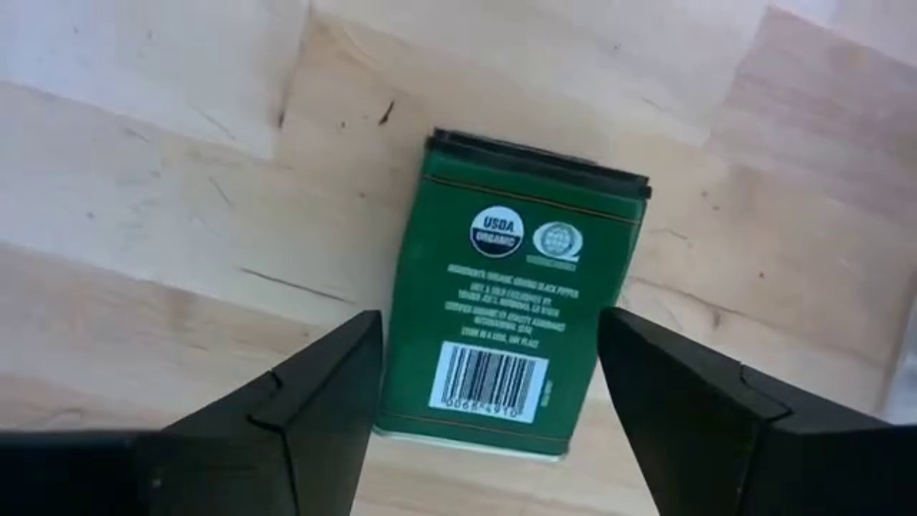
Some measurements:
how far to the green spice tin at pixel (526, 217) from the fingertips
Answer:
The gap is 2.9 cm.
